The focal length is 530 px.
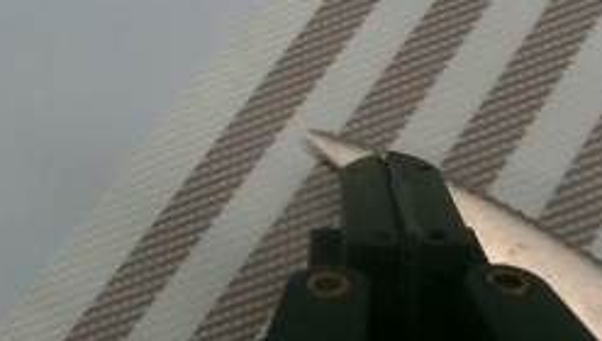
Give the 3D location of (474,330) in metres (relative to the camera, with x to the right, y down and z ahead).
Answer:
(0.022, 0.020, 0.066)

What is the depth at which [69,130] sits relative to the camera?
128 mm

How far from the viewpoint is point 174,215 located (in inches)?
4.63

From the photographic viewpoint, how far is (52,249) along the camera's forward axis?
12.0 cm

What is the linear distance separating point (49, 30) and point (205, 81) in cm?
4.5

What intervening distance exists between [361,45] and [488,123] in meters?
0.034

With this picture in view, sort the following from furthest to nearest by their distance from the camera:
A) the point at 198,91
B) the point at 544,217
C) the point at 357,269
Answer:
the point at 198,91
the point at 544,217
the point at 357,269

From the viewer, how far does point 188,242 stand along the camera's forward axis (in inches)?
4.54

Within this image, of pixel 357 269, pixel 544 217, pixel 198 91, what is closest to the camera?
pixel 357 269

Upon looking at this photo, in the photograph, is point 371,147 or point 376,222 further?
point 371,147

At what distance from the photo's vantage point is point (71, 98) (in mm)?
130

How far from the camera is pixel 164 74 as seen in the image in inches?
5.03

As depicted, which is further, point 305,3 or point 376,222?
point 305,3

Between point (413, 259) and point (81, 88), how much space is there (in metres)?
0.094

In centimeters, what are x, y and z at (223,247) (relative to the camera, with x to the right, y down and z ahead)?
(-1.6, 1.6, 11.4)

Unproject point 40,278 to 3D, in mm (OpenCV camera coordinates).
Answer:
(-56, 24, 119)

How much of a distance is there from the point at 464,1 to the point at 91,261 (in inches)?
4.01

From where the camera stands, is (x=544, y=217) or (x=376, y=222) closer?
(x=376, y=222)

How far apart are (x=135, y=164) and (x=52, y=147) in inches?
0.84

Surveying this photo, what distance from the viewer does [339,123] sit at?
0.117 m

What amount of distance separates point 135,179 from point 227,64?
3.4 cm

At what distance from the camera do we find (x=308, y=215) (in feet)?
0.369

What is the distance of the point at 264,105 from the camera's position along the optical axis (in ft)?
0.397
